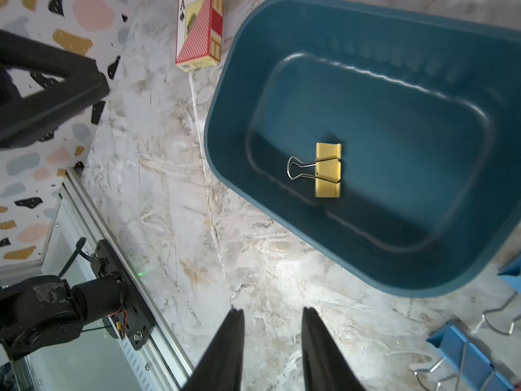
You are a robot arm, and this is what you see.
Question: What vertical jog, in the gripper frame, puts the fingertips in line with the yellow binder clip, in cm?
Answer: 0.5 centimeters up relative to the gripper axis.

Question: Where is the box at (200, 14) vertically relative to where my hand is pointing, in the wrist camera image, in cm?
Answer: 15.7 centimeters up relative to the gripper axis.

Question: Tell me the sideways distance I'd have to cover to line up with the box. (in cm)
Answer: 9.9 centimeters left or so.

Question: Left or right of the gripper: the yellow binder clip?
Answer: I'm going with right.

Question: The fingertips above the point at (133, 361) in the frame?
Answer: Yes.

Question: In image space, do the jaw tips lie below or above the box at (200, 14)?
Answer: The jaw tips appear below the box at (200, 14) in the photo.

